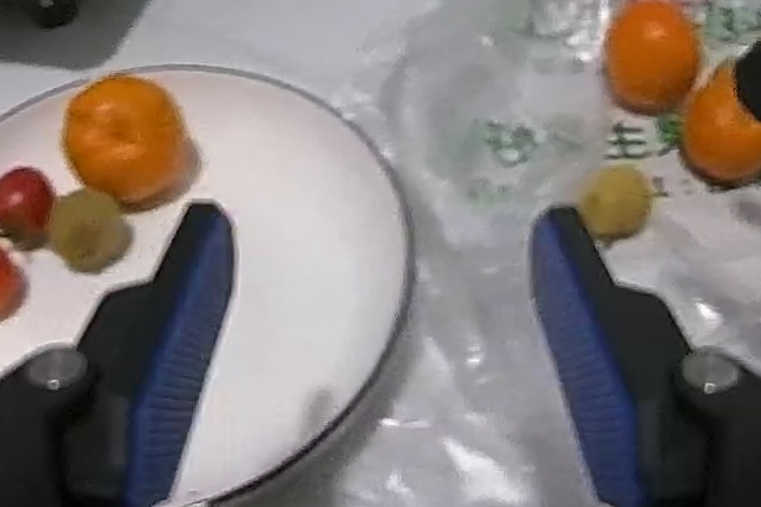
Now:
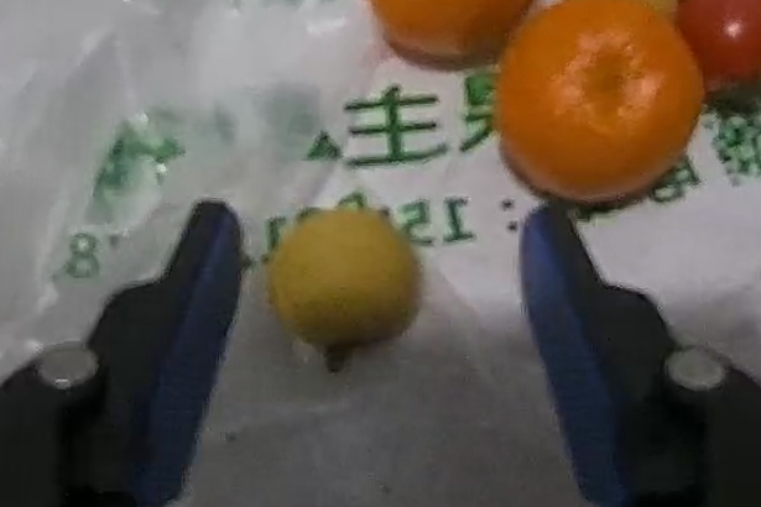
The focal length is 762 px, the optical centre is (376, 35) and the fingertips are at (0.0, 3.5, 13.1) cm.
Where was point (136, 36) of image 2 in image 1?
[472, 83]
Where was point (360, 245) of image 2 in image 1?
[629, 180]
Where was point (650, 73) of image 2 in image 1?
[755, 123]
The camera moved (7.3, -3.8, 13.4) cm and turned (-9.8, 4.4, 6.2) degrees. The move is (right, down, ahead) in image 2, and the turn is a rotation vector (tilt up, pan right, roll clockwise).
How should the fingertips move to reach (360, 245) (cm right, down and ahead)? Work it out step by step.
Match in image 1: (629, 180)
Lens distortion: small
With the camera's turn undone = (629, 180) rotated by (9.8, -4.4, -6.2) degrees = (569, 23)
Disparity in y = 23 - 245 = -222 px
Pixels from centre = 23 - 35 = -12 px
Depth = (focal length * move down - pixels from centre * move ahead) / disparity = (762 * (-3.8) - (-12) * 13.4) / (-222) = (-2895.6 - (-160.8)) / (-222) = -2734.8 / (-222) = 12.3 cm
Right of the camera = (x - centre x) * depth / focal length = (360 - 376) * 12.3 / 762 = -0.3 cm
Down from the camera = (y - centre y) * depth / focal length = (245 - 35) * 12.3 / 762 = 3.4 cm
Offset = (right, down, depth) - fingertips = (-0.3, 3.4, 12.3) - (0.0, 3.5, 13.1) = (-0.3, -0.1, -0.8) cm
Would the fingertips close on that exact spot? yes
